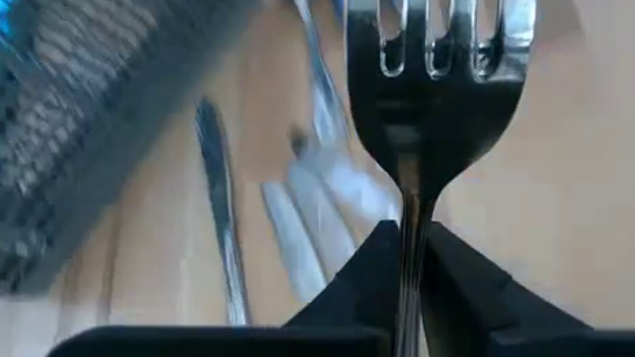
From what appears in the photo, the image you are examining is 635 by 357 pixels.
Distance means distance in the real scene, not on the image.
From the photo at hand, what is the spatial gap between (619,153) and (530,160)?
0.041 metres

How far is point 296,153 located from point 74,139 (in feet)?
0.535

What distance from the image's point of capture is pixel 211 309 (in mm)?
287

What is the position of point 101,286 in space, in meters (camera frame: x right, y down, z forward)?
(-0.160, 0.080, 0.344)

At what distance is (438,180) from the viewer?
0.279 feet

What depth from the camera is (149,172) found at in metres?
0.368

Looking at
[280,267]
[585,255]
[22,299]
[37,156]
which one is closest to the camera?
[585,255]

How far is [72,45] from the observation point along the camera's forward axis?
0.979 ft

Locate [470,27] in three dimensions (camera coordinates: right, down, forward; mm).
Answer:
(27, -27, 76)

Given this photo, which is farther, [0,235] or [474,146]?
[0,235]

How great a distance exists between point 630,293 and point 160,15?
0.328m

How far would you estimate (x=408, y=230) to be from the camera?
0.297ft

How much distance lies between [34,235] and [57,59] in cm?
13.7

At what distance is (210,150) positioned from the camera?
13.47 inches

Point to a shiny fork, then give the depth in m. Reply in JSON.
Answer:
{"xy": [436, 44], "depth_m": 0.078}

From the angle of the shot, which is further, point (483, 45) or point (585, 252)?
point (585, 252)

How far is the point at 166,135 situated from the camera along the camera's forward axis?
37.5cm

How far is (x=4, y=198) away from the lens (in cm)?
32.1
